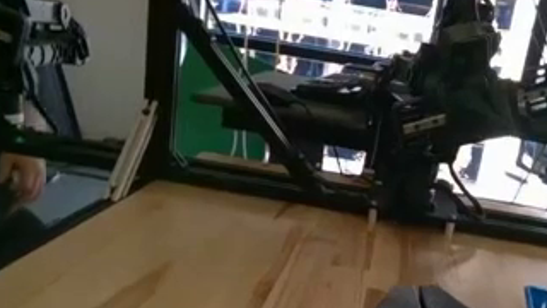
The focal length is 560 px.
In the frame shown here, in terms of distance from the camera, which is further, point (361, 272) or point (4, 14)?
point (4, 14)

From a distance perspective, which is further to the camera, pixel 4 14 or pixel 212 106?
pixel 212 106

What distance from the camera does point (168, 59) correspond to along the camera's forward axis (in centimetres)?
77.1

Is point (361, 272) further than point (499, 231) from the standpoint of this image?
No

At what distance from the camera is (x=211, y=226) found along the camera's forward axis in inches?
26.12

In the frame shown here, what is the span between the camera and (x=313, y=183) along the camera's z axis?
0.778m

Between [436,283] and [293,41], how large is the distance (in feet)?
10.668

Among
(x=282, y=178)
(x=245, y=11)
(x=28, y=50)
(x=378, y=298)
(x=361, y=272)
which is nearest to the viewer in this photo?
(x=378, y=298)

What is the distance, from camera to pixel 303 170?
783 millimetres

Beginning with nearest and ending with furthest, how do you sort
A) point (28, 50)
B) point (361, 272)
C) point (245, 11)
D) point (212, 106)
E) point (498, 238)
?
point (361, 272) → point (498, 238) → point (28, 50) → point (212, 106) → point (245, 11)

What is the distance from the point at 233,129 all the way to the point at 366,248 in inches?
20.65

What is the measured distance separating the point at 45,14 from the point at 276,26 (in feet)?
9.240

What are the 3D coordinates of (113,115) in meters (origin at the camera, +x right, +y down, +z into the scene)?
(-0.969, -0.228, 3.721)

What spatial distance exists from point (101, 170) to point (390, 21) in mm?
2981

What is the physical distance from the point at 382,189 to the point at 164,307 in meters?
0.377

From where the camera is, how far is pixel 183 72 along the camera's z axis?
0.793m

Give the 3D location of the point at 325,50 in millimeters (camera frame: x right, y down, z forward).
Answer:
(350, -661, 3651)

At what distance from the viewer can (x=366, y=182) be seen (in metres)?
0.829

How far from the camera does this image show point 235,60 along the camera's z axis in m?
0.806

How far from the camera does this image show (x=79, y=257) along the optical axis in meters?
0.553

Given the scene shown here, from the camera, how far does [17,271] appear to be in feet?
1.694

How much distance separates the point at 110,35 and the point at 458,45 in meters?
3.230

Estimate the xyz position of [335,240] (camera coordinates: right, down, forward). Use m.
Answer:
(0.075, 0.103, 0.656)
